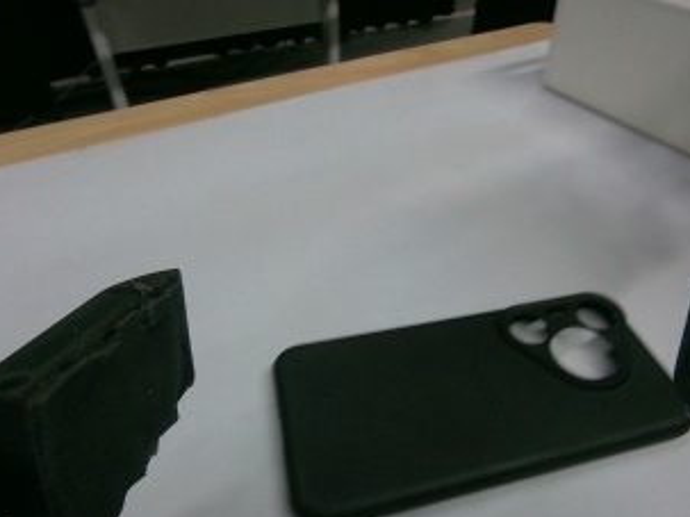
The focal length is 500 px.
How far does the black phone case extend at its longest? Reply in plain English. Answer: At full length, the black phone case measures close to 16.0 centimetres.
